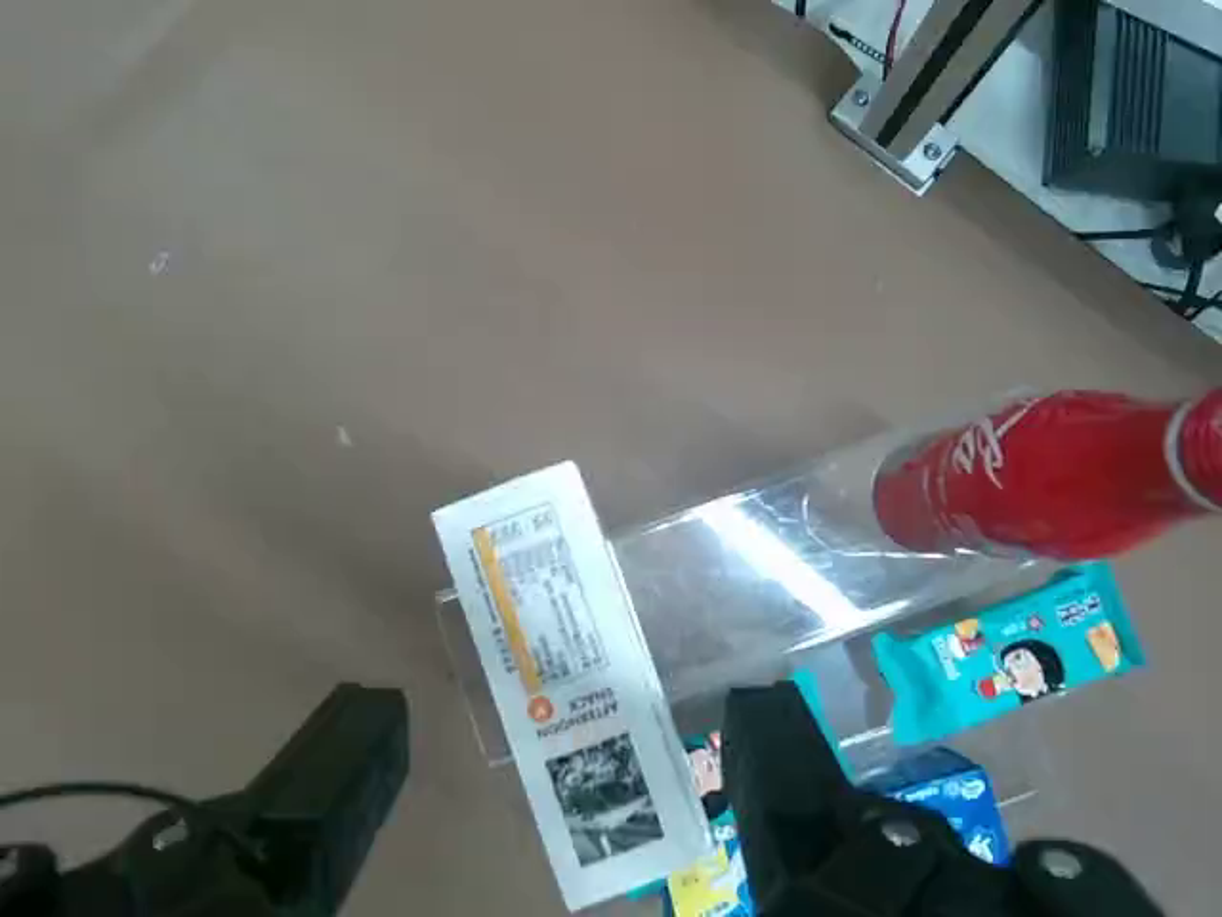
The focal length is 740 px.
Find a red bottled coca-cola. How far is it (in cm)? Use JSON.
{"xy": [1041, 478], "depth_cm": 20.3}
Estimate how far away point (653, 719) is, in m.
0.17
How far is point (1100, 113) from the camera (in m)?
0.45
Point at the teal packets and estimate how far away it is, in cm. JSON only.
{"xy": [1009, 656], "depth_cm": 34.3}
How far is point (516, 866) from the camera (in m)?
0.46
